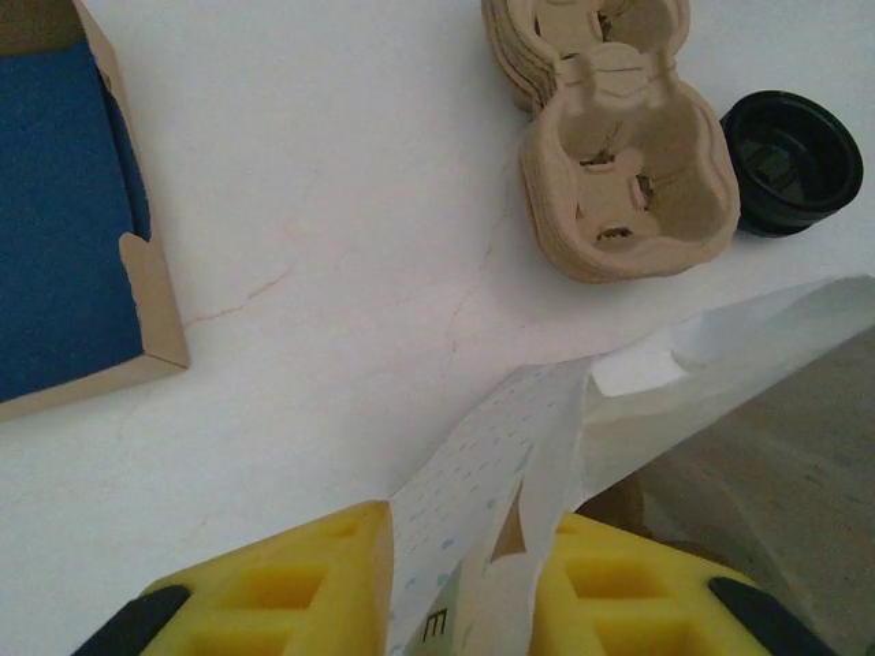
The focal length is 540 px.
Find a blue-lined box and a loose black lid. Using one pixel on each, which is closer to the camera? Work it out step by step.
Blue-lined box: at (63, 233), depth ≈ 29.5 cm
Loose black lid: at (792, 161), depth ≈ 34.7 cm
Compare the depths: 29.5 < 34.7
Closer: blue-lined box
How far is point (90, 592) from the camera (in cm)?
27.4
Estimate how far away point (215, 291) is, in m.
0.308
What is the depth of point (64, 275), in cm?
29.2
